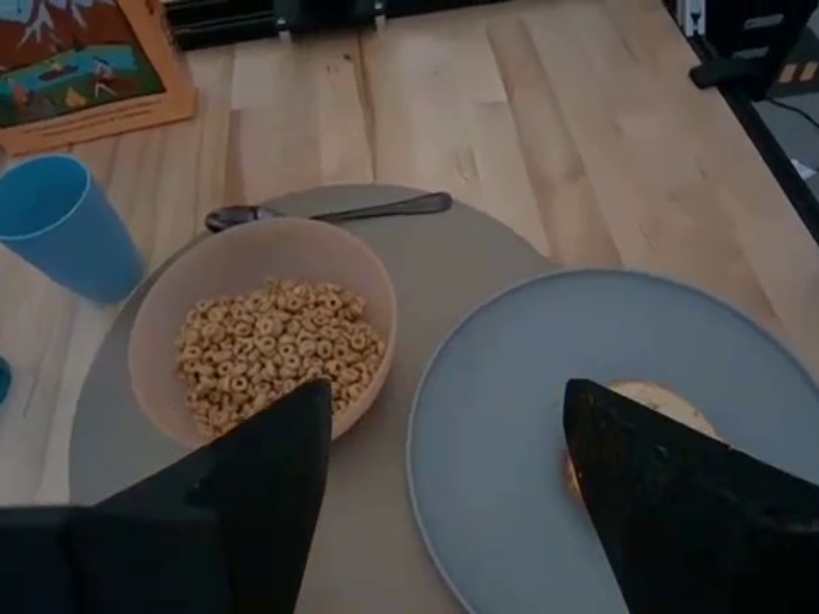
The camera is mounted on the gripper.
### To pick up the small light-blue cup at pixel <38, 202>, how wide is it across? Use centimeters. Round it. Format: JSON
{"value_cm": 7}

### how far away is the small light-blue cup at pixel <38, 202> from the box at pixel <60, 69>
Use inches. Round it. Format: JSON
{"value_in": 7}

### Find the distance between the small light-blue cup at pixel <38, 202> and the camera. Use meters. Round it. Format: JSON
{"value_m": 0.42}

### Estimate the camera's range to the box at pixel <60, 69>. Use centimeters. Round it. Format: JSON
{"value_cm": 51}

